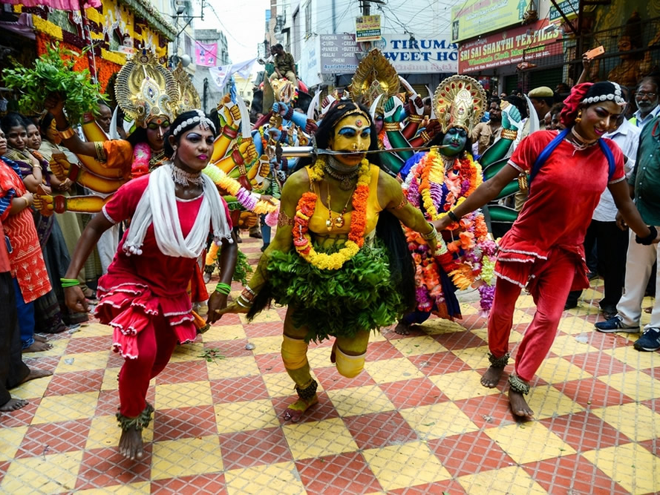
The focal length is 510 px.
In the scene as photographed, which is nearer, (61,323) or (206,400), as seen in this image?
(206,400)

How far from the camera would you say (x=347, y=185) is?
3.01 meters

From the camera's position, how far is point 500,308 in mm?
3641

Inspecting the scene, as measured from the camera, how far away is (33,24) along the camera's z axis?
7.66 metres

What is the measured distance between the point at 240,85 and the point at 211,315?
46.6 m

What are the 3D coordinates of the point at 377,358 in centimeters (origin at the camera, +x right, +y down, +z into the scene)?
(40, 93, 434)

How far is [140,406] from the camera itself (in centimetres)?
283

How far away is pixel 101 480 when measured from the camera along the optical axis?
8.99 ft

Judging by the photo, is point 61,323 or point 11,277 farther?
point 61,323

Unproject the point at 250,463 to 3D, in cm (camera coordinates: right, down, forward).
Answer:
(-45, 123, 291)

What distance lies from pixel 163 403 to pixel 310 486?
4.48ft

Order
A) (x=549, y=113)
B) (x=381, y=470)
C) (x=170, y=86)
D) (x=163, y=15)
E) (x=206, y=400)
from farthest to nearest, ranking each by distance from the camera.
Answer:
1. (x=163, y=15)
2. (x=549, y=113)
3. (x=170, y=86)
4. (x=206, y=400)
5. (x=381, y=470)

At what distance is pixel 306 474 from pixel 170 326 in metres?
1.13

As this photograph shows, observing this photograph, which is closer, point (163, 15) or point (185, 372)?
point (185, 372)

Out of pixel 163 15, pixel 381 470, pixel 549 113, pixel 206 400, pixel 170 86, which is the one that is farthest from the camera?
pixel 163 15

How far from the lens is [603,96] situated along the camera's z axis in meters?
3.09

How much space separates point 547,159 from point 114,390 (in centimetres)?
342

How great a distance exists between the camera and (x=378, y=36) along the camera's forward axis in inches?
742

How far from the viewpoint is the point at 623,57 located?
828 centimetres

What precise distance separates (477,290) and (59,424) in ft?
14.2

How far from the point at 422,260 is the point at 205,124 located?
101 inches

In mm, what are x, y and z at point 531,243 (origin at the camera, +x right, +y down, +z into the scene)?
(1322, -29, 3394)

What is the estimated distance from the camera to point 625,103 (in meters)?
3.05
